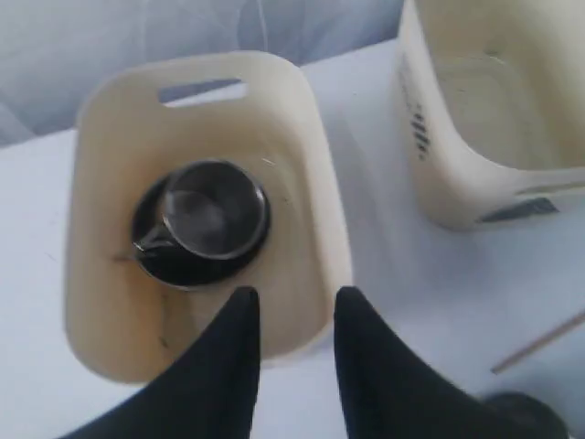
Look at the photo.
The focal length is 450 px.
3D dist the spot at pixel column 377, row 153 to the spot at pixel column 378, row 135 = 0.9 in
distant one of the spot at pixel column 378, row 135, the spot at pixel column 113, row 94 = The spot at pixel column 378, row 135
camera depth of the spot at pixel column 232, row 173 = 16.7 in
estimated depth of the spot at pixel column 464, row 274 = 17.1 in
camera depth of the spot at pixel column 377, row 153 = 19.5 in
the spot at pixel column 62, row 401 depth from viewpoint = 15.3 in
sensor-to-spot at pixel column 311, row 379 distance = 15.5 in
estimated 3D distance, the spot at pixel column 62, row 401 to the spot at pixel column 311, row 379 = 8.4 in
